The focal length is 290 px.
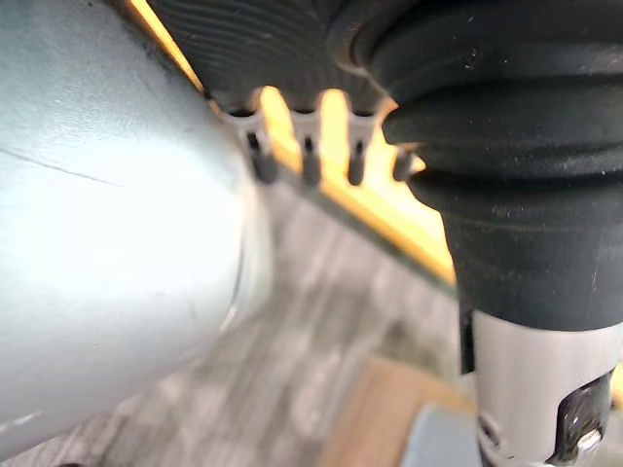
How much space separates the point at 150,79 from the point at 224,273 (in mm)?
63

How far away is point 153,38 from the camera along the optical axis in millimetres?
89

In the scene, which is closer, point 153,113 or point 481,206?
point 481,206

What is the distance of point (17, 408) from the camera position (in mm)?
72

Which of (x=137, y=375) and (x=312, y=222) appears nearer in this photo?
(x=137, y=375)

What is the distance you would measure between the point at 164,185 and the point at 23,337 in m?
0.048

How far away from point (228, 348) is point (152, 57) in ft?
1.626

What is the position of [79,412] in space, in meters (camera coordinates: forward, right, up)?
(0.089, -0.072, -0.051)

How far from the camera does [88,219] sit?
73 millimetres

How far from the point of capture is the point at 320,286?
603 mm

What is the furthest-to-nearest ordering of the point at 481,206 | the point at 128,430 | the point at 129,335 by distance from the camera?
the point at 128,430, the point at 129,335, the point at 481,206

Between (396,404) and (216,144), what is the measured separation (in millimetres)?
501

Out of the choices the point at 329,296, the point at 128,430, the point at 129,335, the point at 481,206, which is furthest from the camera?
the point at 329,296

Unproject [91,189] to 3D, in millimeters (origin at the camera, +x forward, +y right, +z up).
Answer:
(74, -56, 13)

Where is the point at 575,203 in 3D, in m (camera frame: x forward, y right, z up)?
(0.051, 0.043, 0.006)

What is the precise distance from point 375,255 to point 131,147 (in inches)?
24.62

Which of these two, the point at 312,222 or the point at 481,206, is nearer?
the point at 481,206

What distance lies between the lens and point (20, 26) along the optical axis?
63mm

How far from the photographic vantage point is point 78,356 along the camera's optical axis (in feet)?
0.249

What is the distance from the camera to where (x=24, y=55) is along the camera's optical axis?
0.210ft

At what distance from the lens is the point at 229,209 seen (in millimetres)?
107

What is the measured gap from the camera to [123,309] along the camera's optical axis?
0.080 meters

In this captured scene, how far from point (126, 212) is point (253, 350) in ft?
1.624
